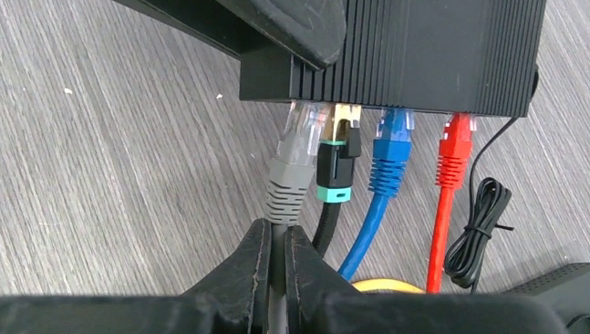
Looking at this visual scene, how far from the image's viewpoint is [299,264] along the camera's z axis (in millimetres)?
99

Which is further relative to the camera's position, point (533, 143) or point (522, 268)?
point (533, 143)

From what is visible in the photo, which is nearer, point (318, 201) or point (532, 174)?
point (318, 201)

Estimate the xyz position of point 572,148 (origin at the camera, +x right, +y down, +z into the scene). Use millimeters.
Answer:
(197, -13, 283)

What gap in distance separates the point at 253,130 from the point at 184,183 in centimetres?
4.7

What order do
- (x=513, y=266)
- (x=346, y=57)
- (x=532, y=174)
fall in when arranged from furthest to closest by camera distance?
(x=532, y=174) > (x=513, y=266) > (x=346, y=57)

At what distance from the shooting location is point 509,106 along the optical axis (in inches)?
6.59

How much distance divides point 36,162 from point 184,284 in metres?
0.088

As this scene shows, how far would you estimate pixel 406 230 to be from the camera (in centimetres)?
22.6

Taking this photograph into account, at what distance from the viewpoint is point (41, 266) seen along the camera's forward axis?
167 millimetres

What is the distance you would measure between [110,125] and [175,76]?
42 mm

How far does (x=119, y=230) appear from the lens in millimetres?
180

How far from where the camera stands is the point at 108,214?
0.591ft

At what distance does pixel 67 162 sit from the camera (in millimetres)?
181

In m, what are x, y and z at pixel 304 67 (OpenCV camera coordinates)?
(0.002, -0.026, 0.107)

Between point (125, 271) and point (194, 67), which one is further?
point (194, 67)

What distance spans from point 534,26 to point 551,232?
0.495ft

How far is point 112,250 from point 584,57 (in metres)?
0.358

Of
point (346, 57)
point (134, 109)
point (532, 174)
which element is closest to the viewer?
point (346, 57)

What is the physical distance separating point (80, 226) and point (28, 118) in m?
0.057

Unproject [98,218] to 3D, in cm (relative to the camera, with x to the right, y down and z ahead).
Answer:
(-9.1, 2.4, 17.9)

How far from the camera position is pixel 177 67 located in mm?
209

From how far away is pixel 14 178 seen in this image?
0.565 feet
